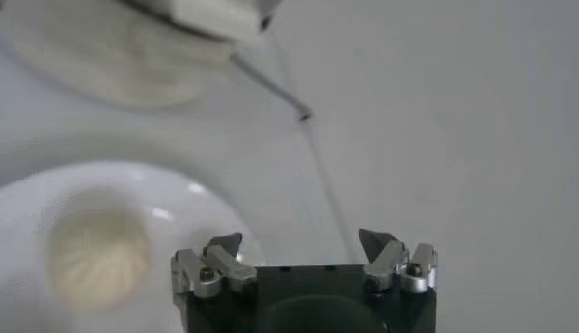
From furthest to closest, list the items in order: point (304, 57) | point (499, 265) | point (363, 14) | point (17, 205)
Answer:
point (304, 57) → point (363, 14) → point (499, 265) → point (17, 205)

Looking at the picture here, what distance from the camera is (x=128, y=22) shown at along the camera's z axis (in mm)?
260

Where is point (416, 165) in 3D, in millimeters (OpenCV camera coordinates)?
(185, -1, 460)

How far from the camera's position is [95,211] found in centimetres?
30.0

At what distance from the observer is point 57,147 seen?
1.025ft

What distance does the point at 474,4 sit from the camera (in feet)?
1.30

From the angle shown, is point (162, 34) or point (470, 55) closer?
point (162, 34)

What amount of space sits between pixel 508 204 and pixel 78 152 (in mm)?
488

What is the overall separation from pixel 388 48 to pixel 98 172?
0.42 m

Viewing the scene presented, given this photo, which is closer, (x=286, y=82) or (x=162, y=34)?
(x=162, y=34)

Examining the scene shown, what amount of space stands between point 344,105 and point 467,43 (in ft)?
0.67

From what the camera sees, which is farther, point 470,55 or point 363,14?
point 363,14

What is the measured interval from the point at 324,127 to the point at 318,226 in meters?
0.18

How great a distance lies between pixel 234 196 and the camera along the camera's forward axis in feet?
1.43

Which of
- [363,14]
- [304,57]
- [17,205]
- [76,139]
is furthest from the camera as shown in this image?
[304,57]

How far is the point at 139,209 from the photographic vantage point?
32.9cm

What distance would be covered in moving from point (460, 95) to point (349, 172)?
0.21 metres

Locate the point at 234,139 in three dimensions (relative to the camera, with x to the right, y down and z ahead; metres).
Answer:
(-0.082, -0.040, 0.480)

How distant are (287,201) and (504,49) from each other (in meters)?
0.35

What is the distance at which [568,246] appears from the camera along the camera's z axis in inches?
13.50

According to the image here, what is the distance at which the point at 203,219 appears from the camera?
1.215 feet

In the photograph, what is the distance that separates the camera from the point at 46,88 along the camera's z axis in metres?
0.33

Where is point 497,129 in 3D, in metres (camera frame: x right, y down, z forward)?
(0.256, -0.045, 0.385)
